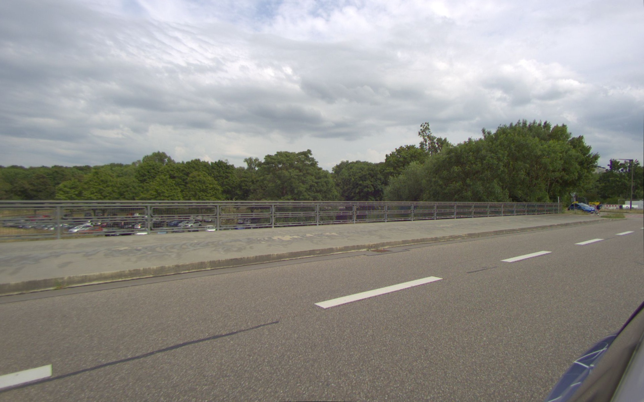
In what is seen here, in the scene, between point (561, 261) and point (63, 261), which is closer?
point (63, 261)

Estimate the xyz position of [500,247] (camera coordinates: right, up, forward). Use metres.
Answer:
(5.86, -1.56, 10.66)

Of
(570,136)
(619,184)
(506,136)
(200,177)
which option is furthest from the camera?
(619,184)

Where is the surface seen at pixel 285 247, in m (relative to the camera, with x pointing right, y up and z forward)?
(-0.85, -1.30, 8.90)

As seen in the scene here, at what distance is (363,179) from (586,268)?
7134cm

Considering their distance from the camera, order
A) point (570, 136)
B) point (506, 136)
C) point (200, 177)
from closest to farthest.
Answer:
point (506, 136) → point (570, 136) → point (200, 177)

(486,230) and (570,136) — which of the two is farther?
(570,136)

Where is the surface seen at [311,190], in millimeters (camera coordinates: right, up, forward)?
(-1177, 1192, 60743)

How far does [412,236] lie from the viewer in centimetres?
1197

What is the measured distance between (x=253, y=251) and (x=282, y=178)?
5209cm

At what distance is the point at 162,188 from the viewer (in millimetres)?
68998

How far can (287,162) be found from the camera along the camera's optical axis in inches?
2387

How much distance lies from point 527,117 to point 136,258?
41.1 m

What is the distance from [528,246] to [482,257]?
10.7 ft

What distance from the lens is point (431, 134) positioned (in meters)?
51.0

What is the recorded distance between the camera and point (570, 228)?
18.0 metres

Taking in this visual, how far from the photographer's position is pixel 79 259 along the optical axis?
6.89 meters

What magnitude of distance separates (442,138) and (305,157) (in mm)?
25253

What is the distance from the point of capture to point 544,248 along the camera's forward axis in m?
10.5

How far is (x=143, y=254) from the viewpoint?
25.0ft

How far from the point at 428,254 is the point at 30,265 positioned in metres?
9.01

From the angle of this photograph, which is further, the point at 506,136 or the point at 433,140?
the point at 433,140

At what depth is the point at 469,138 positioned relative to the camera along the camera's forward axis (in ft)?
98.1
